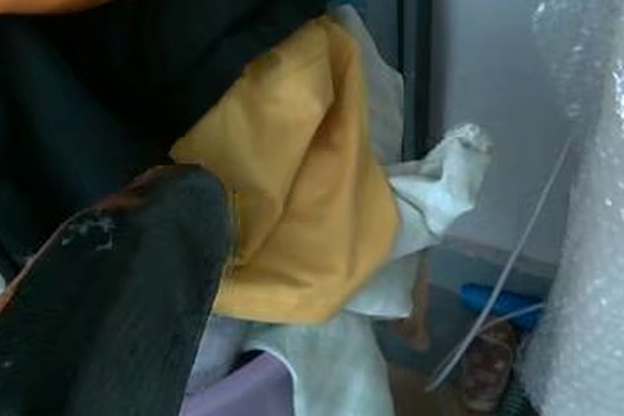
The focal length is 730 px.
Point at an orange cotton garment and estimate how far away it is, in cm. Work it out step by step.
Pixel: (283, 137)
Edge pixels: (255, 58), (316, 320)
Size in pixels = √((316 − 255)² + (320 − 58)²) = 269 px
True size ≈ 13.4 cm
Depth = focal length × true size ÷ size in pixels = 730 × 13.4 ÷ 269 = 36.4 cm
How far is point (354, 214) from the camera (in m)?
0.37
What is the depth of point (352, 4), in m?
0.45
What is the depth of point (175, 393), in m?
0.08
